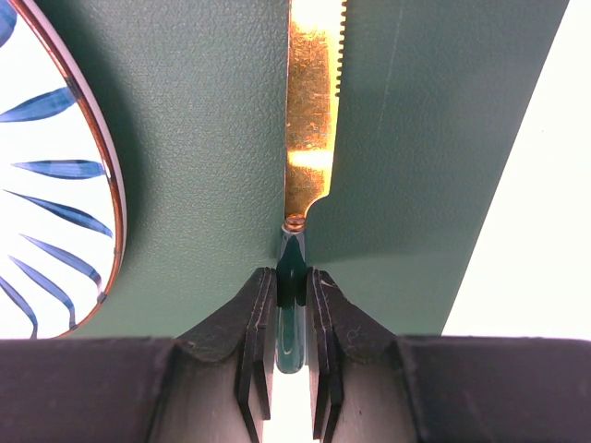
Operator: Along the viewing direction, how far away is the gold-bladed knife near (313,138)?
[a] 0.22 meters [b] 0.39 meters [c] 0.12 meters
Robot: c
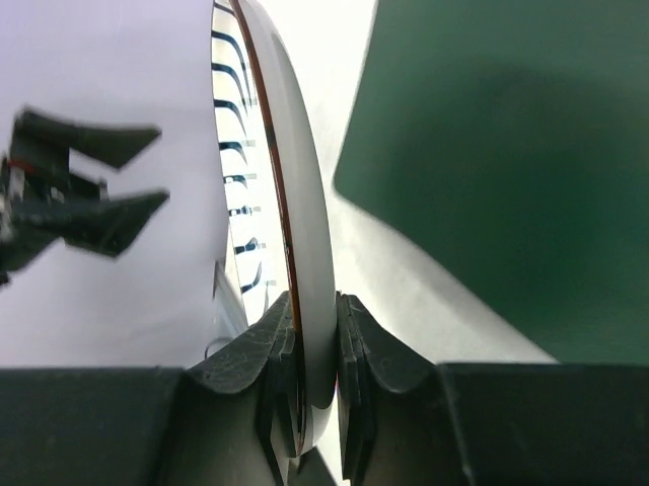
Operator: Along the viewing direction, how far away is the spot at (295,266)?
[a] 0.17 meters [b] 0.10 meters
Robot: b
